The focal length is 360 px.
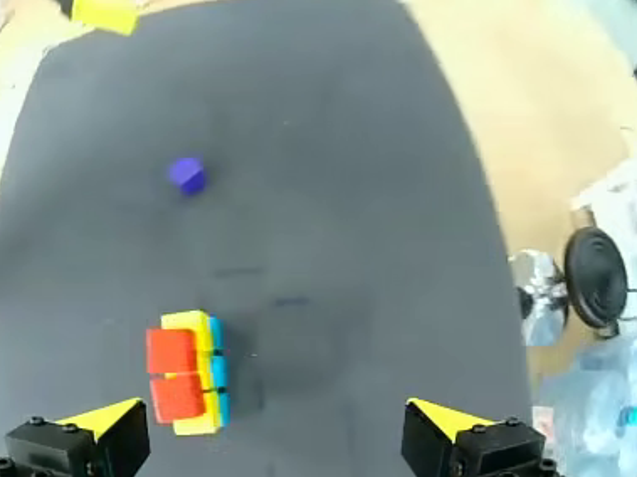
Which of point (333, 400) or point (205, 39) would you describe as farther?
point (205, 39)

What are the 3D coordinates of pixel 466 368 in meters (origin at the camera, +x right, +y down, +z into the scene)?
(0.161, 0.134, 0.338)

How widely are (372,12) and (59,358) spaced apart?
679mm

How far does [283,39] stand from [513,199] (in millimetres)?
1189

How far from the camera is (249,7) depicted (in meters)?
0.50

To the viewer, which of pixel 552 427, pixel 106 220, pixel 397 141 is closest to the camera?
pixel 106 220

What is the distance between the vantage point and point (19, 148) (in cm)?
39.3

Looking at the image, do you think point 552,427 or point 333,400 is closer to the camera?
point 333,400

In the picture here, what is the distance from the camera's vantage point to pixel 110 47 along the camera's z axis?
0.46m

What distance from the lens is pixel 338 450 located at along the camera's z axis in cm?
30.2

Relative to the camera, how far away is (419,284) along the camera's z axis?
0.36 m

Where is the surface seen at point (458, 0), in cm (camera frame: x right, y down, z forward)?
(90.0, -152.0, 174.5)

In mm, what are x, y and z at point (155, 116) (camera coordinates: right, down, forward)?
(-209, -167, 414)

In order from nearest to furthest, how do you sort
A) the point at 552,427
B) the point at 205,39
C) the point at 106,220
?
1. the point at 106,220
2. the point at 205,39
3. the point at 552,427

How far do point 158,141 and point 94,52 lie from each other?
0.28 metres

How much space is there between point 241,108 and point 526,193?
1.32 meters

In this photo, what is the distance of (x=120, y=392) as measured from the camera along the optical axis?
0.988ft

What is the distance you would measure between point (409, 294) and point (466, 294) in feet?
0.23

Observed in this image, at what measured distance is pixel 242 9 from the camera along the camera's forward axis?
497mm

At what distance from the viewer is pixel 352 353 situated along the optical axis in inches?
13.23

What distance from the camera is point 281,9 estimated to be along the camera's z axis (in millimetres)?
501

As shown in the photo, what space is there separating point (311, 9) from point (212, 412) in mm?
587
